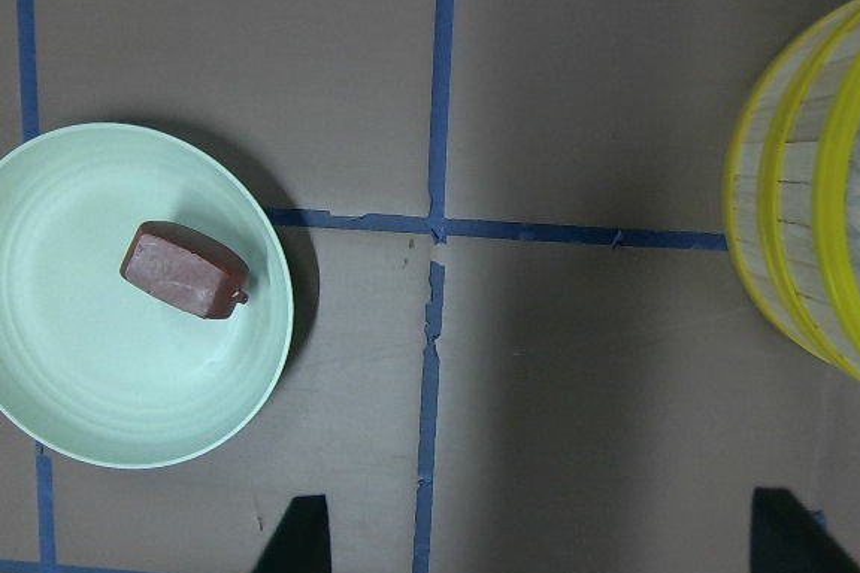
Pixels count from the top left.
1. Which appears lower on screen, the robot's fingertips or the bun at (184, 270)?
the robot's fingertips
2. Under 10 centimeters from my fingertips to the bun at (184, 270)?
no
